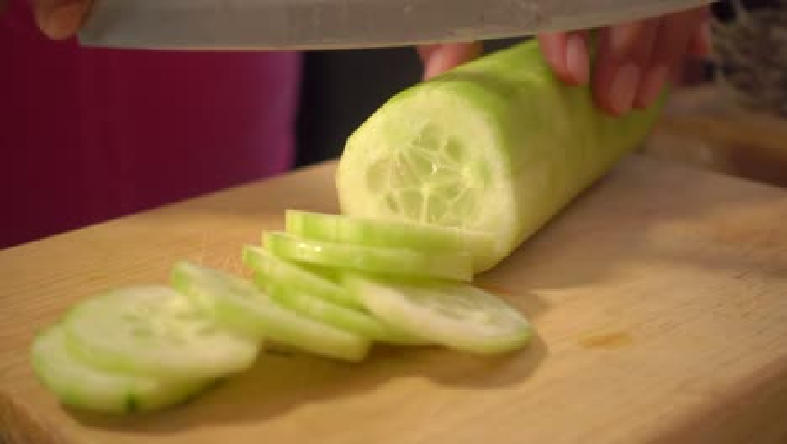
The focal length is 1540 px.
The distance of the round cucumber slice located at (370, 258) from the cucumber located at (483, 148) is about 2 in.
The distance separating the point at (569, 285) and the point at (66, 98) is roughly 9 in.
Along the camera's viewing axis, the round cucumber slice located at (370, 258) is 15 in out.
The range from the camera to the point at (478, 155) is 17 in.
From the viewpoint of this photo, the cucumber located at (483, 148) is 17 in away.
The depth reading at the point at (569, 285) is 17 in.
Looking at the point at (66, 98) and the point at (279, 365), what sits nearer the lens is the point at (279, 365).
